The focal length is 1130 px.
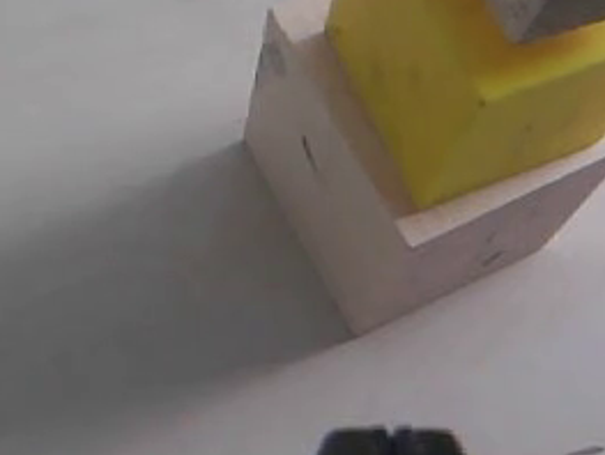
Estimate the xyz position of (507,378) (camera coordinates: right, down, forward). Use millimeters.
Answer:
(67, 49, 365)

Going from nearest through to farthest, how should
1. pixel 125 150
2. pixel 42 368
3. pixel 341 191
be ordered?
pixel 341 191
pixel 42 368
pixel 125 150

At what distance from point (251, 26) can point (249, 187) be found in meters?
0.07

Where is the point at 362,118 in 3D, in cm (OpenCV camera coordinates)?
(1.6, -2.9, 30.3)

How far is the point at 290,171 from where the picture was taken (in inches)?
14.00

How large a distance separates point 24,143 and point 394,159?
0.14 meters

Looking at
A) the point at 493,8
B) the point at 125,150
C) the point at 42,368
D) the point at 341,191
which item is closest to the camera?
the point at 493,8

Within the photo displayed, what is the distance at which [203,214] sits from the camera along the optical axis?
1.237 ft

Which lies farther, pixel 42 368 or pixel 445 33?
pixel 42 368

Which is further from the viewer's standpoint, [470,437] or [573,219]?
[573,219]

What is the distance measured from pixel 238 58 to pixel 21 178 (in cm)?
8.6

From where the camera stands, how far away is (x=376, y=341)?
0.36 m

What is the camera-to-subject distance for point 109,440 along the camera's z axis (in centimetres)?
34.2

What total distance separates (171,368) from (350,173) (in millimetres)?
91

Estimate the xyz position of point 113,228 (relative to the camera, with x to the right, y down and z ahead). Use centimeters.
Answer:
(-6.0, 0.0, 37.1)

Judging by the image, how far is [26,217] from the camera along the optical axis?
0.37 meters

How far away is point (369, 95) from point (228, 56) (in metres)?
0.12

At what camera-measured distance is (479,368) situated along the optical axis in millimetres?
365

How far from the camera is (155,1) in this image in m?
0.41

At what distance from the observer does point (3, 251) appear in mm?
363

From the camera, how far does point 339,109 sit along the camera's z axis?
30.5 centimetres

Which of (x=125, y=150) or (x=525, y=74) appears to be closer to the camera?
(x=525, y=74)

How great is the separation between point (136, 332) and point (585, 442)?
0.480ft
